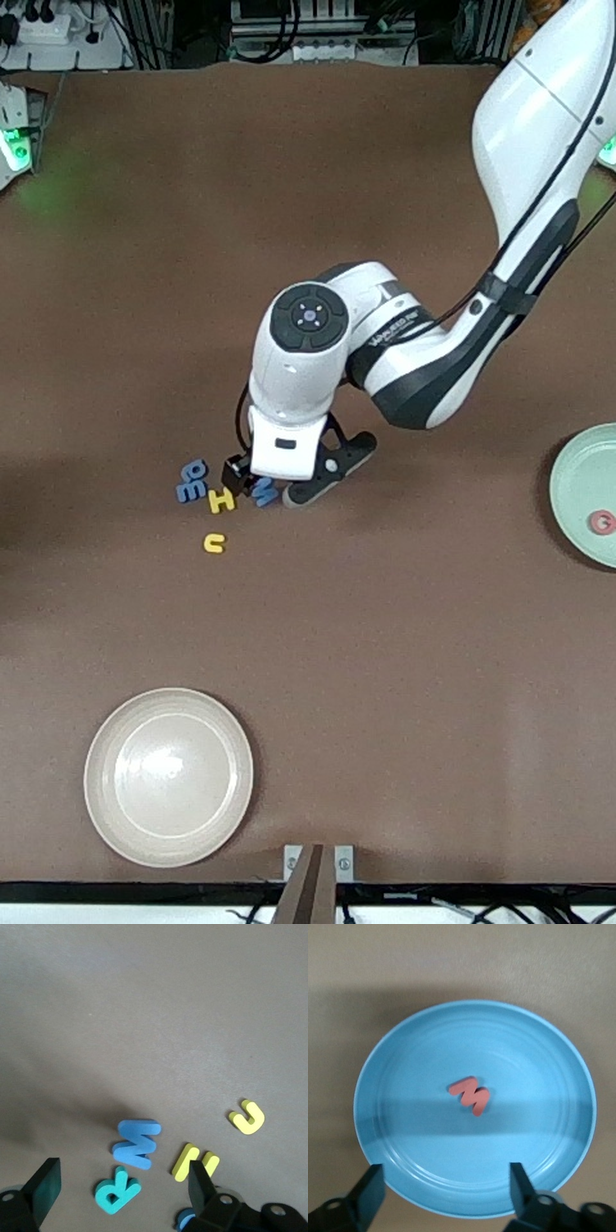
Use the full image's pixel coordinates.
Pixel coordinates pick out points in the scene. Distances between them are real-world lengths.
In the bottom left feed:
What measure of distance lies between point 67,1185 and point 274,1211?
0.487ft

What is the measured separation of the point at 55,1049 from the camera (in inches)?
6.60

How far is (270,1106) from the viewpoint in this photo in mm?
216

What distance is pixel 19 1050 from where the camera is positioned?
0.162 m

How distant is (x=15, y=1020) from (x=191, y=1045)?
12.4 cm

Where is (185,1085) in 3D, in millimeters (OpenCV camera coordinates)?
(24, 6, 195)

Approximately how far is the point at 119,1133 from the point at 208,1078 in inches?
3.20

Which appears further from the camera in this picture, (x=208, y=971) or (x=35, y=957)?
(x=208, y=971)

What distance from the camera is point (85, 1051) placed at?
0.173 m

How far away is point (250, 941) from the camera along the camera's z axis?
0.186m

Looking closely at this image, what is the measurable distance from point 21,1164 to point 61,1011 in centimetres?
11.5

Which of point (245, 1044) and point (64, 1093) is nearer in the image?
point (64, 1093)

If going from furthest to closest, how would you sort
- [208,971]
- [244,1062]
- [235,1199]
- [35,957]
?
1. [244,1062]
2. [208,971]
3. [35,957]
4. [235,1199]

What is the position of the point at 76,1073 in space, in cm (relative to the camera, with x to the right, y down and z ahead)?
(-5.5, -0.3, 17.4)

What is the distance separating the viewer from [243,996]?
7.57 inches

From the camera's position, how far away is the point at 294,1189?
24.0cm

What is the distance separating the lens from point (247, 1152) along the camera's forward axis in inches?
8.66
